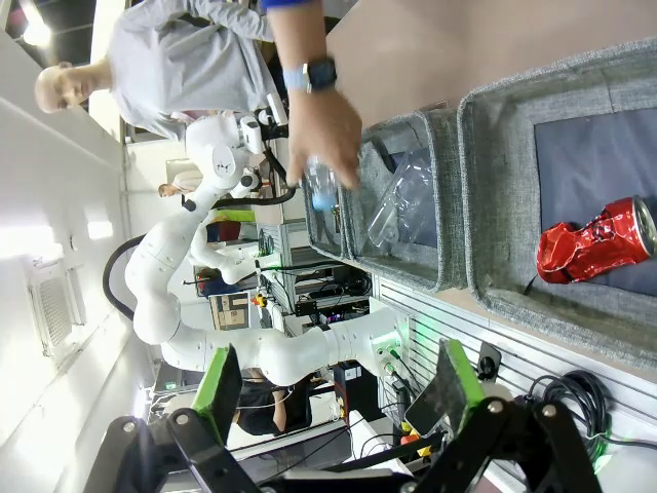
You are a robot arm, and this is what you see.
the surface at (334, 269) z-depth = 2.53 metres.
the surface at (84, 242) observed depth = 3.16 metres.
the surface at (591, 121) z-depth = 0.27 metres.
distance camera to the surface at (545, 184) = 0.34 metres.
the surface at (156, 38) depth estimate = 0.83 metres.
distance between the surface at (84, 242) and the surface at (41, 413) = 1.94 metres.
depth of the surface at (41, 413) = 1.70 metres.
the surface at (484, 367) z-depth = 0.68 metres.
